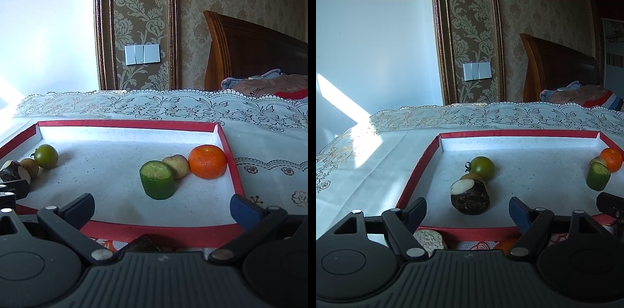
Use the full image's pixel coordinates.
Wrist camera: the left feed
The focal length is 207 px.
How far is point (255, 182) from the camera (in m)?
0.22
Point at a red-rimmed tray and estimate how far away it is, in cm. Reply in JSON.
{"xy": [233, 175], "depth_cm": 19.3}
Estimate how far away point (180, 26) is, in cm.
95.7
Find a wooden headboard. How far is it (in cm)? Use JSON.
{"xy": [254, 54], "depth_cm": 118.8}
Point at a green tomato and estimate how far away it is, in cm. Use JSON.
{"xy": [46, 156], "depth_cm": 24.2}
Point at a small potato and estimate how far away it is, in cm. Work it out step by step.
Location: (178, 165)
Opposite edges: (171, 156), (186, 175)
Apparent size = √((186 - 171)² + (175 - 156)²) = 24 px
Real size ≈ 2.7 cm
Depth = focal length · real size / apparent size = 207 · 2.7 / 24 = 23.3 cm
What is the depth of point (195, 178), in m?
0.23
